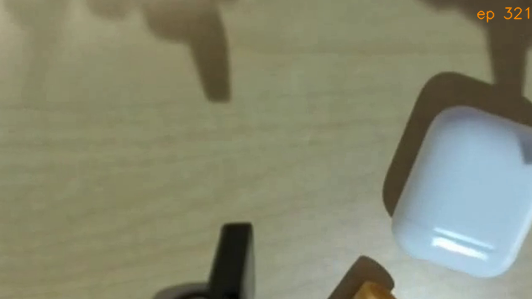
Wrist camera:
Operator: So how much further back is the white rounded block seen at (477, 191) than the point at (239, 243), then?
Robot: 5.5 centimetres
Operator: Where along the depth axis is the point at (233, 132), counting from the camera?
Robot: 22.0 centimetres
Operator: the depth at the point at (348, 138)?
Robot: 21.8 centimetres
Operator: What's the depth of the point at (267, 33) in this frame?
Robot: 21.2 centimetres
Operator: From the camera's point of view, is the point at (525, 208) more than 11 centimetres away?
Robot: yep
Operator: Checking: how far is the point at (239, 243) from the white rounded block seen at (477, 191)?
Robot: 9.3 centimetres
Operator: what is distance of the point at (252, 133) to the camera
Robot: 22.0 centimetres
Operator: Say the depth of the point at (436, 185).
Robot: 19.8 centimetres
